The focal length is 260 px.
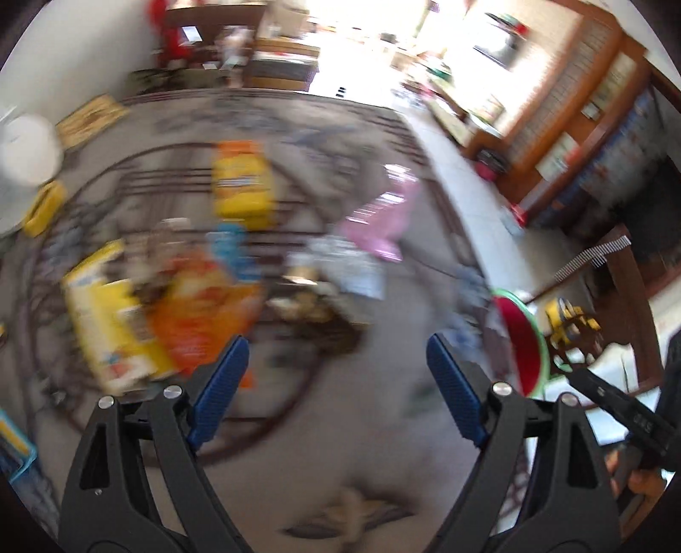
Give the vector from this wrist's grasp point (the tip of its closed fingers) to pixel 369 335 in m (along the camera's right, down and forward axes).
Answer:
(0.032, 0.037, 0.137)

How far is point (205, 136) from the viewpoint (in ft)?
1.169

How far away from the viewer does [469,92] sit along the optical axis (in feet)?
7.960

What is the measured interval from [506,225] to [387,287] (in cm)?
208.2

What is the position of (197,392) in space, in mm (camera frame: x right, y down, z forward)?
(-47, 42, 70)

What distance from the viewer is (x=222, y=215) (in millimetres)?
251

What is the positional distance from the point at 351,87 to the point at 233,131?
2757 mm

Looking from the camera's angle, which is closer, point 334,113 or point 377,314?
point 377,314

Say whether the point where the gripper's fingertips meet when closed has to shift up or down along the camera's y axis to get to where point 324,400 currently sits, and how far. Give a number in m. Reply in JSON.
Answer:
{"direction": "down", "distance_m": 0.090}

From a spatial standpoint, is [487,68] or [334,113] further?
[487,68]

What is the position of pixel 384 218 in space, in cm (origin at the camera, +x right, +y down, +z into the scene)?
(5.5, -5.7, 30.3)

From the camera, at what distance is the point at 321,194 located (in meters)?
0.350

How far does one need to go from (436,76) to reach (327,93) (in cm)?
180.2

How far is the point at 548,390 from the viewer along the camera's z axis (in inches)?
41.88

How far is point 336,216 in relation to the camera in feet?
1.106

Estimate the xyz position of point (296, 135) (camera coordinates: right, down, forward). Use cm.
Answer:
(-7.3, -23.0, 41.2)

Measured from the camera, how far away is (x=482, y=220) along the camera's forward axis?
1775 millimetres

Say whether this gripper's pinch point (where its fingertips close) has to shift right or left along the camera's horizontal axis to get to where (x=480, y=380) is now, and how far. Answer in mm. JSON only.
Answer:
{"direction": "right", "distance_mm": 50}

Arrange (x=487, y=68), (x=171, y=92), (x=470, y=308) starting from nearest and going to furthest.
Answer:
(x=470, y=308) → (x=171, y=92) → (x=487, y=68)

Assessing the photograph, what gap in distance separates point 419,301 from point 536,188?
231.8 centimetres

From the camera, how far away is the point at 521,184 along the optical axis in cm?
192.4

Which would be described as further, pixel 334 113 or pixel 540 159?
pixel 540 159

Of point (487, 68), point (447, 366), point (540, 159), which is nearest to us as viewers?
point (447, 366)

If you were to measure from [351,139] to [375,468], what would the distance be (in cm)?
49.9

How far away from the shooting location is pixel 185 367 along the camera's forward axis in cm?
18.1

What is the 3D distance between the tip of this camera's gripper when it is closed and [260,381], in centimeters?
13.0

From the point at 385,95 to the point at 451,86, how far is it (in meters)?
0.979
